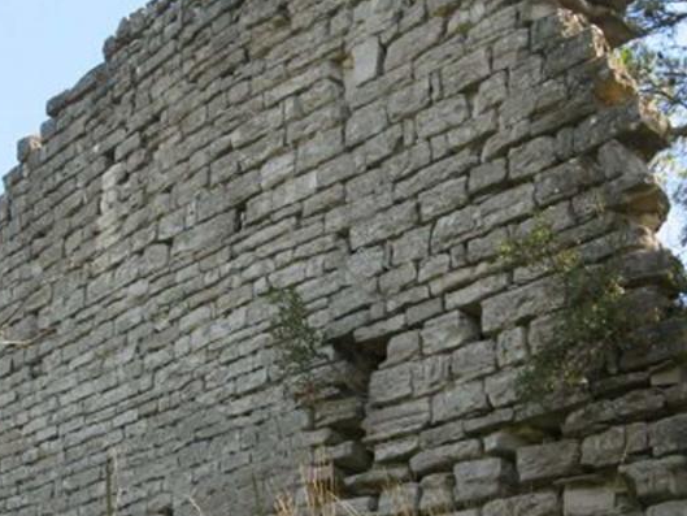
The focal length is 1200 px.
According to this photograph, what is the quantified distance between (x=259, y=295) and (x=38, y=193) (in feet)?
10.8

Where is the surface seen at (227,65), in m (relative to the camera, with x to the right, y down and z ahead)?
(-0.77, -1.27, 7.99)

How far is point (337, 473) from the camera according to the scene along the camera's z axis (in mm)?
6206

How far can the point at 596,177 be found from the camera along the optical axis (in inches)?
219

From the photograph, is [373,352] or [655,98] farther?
[655,98]

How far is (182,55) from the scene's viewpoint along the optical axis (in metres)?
8.50

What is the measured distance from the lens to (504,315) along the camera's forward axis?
5.72 meters

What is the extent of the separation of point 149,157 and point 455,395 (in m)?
3.60

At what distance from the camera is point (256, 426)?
6.82m

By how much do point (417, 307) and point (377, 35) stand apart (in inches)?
67.9

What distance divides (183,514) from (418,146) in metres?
2.65

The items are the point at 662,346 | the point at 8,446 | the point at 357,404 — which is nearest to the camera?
the point at 662,346

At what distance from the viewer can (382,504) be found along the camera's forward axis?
590cm

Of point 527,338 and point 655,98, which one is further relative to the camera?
point 655,98

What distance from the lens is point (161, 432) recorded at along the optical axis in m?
7.56

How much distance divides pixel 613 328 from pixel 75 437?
447 cm

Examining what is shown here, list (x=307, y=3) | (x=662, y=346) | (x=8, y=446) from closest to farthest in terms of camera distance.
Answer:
(x=662, y=346), (x=307, y=3), (x=8, y=446)

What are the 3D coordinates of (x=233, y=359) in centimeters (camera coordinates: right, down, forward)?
(-66, 61, 715)

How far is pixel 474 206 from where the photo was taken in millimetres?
6066

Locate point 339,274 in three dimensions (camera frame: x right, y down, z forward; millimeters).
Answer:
(-22, 95, 6650)

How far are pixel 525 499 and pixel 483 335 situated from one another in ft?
2.93

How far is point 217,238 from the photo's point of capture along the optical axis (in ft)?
24.9
